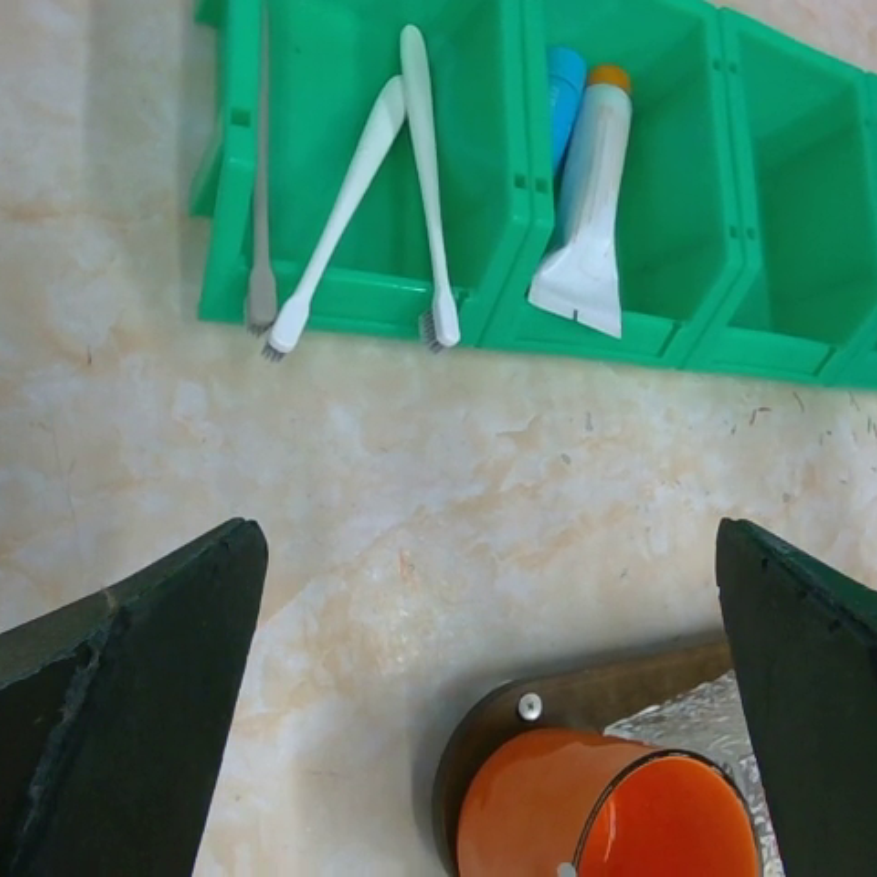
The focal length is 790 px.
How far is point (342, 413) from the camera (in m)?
0.352
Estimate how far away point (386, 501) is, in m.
0.355
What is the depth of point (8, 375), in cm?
28.9
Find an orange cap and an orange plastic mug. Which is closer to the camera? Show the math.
Orange cap: at (605, 73), depth ≈ 42.2 cm
Orange plastic mug: at (636, 826), depth ≈ 32.9 cm
Depths: 32.9 < 42.2
Closer to the camera: orange plastic mug
